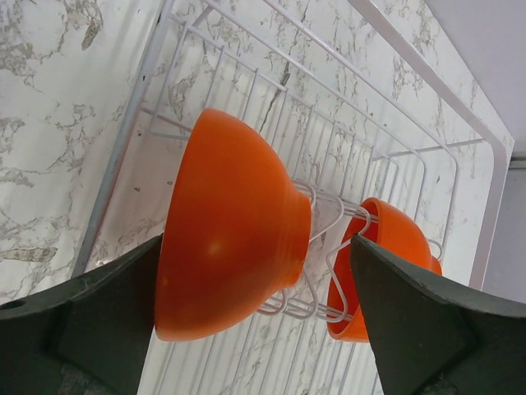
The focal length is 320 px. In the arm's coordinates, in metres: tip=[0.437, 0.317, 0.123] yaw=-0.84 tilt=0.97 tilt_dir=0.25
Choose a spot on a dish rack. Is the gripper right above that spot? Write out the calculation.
Dish rack: at (342, 155)
Spot straight below the gripper: (257, 243)
Offset right in the image ≈ 0.173 m
Offset up in the image ≈ 0.056 m
Image right, in the arm's axes = (cos(yaw), sin(yaw)) = (cos(-0.84), sin(-0.84)) = (0.667, -0.745)
Image up, in the arm's axes = (-sin(yaw), cos(yaw)) = (0.745, 0.667)
Move = offset right · image right + offset up · image up = 0.173 · (0.667, -0.745) + 0.056 · (0.745, 0.667) = (0.157, -0.092) m
Target = tip + move = (0.437, 0.317) + (0.157, -0.092) = (0.594, 0.225) m
Length of the move = √(0.157² + (-0.092)²) = 0.182 m
Lined up (within 0.02 m)? 0.182 ≥ 0.02, so no
